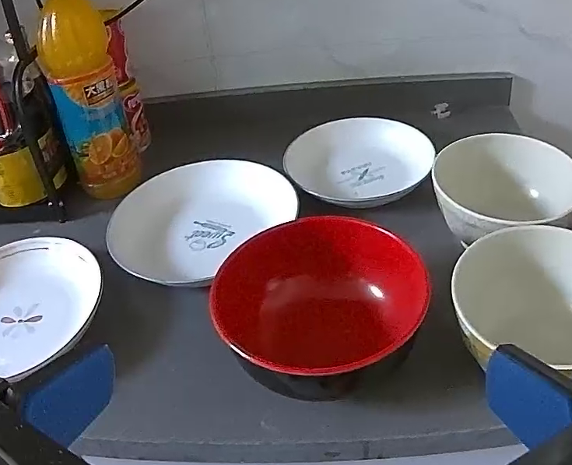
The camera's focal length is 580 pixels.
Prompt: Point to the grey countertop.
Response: (x=166, y=417)

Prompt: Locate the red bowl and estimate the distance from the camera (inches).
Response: (x=320, y=296), 20 inches

